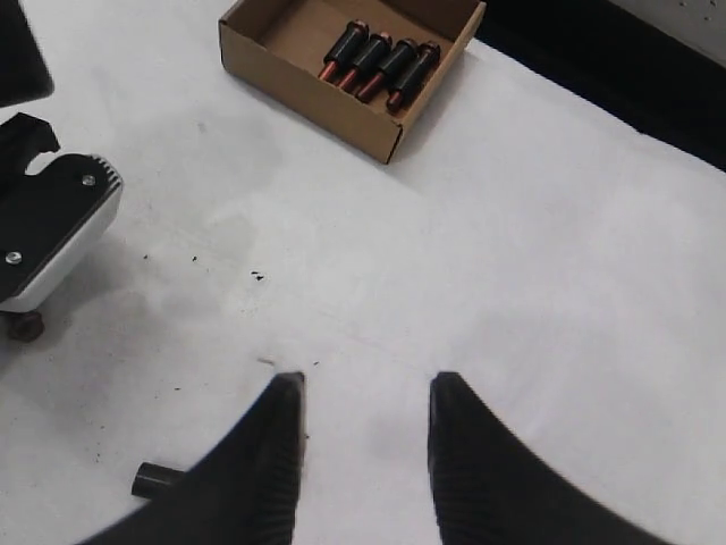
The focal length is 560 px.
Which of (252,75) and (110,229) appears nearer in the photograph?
(110,229)

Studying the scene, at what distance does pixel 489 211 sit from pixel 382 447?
0.626ft

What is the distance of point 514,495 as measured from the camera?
0.070 metres

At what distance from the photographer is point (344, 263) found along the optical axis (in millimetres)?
385

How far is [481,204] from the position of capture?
0.426m

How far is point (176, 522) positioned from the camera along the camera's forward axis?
64 millimetres

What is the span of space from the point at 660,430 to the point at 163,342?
0.344m

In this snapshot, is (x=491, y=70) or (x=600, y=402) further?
(x=491, y=70)

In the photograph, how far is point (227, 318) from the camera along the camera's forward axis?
1.164 feet

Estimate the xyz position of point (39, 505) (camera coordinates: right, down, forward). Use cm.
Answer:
(-17.6, 13.7, 29.9)

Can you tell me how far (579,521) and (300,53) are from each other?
0.413m

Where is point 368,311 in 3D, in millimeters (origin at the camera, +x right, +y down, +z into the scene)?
(1, 42, 377)

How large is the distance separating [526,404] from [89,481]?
0.273 meters

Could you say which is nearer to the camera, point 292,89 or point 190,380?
point 190,380

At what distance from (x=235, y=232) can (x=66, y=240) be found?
14.0 centimetres

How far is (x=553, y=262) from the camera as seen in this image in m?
0.423

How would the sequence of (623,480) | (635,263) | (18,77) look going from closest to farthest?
(18,77)
(623,480)
(635,263)

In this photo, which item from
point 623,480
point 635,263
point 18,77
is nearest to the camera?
point 18,77

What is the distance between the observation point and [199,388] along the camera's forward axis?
337mm

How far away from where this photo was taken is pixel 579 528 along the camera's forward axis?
6.3 cm

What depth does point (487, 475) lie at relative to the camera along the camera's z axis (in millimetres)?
76

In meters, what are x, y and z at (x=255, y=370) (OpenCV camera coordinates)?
(-0.070, 0.076, 0.348)

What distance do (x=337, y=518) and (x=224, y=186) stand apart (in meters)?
0.224
